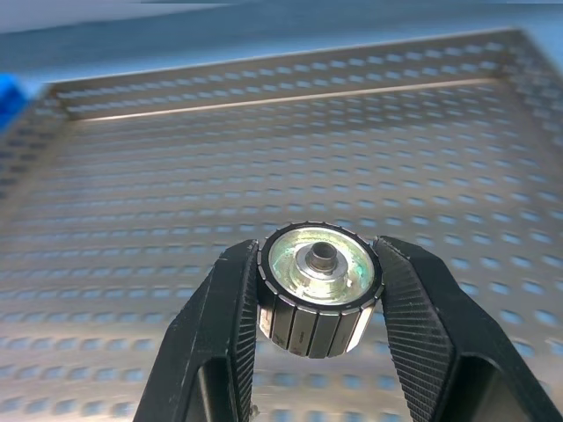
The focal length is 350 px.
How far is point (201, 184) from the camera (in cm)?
26.9
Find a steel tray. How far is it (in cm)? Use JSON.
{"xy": [423, 141], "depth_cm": 26.7}
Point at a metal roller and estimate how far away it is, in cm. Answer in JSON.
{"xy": [319, 286], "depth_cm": 8.6}
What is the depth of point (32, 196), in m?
0.29
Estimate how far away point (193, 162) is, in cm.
28.8
